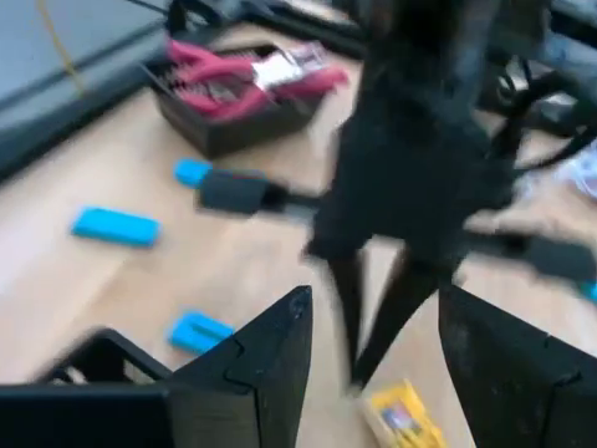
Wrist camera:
From where this photo was taken, how far away is the surface at (319, 39)?
a. 28.8 cm
b. 60.0 cm
c. 6.6 cm
d. 13.8 cm
-> b. 60.0 cm
From where this photo was taken, how far away is the surface at (413, 403)?
a. 23.0 cm
b. 5.3 cm
c. 47.9 cm
d. 11.1 cm
-> a. 23.0 cm
From where this photo was taken, how far away is the surface at (265, 143)?
a. 41.6 cm
b. 85.4 cm
-> a. 41.6 cm
From where this photo was taken, how far away is the surface at (353, 305)?
a. 12.0 cm
b. 19.3 cm
c. 7.4 cm
-> b. 19.3 cm
From where this photo was taken, how far away is the surface at (532, 377)?
a. 2.8 cm
b. 5.9 cm
-> b. 5.9 cm
From where this photo was taken, how far away is the surface at (250, 142)?
a. 85.7 cm
b. 18.1 cm
c. 39.4 cm
-> c. 39.4 cm
